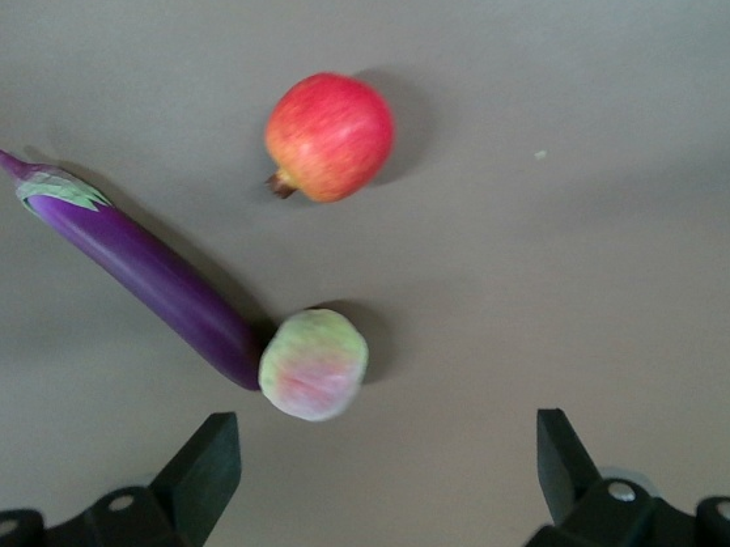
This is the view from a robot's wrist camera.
**Question:** When shrinking the frame from the right edge only, which survives the crop longest, the eggplant or the apple?
**Answer:** the eggplant

**Question:** Suppose this picture is shown in a mirrored, selfie-style preview. Does the apple appear on the right or left side of the eggplant?
**Answer:** left

**Question:** If y grows downward from the top of the photo, does the eggplant have a bigger y than the apple?
**Answer:** yes

**Question:** If this photo were flipped upside down, would the eggplant appear above the apple?
**Answer:** yes

